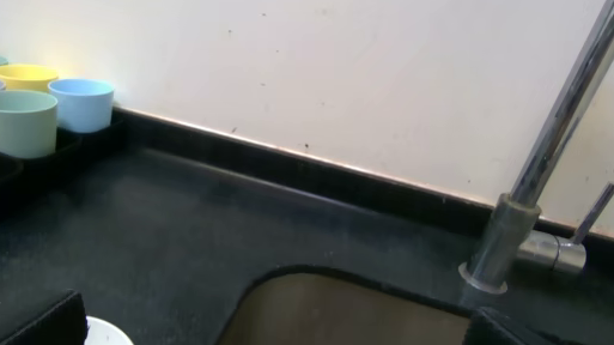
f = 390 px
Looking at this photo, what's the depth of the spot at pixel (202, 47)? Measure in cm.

Approximately 48.7 centimetres

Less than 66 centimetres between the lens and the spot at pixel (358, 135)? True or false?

True

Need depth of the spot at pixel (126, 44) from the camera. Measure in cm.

Approximately 50.3 centimetres

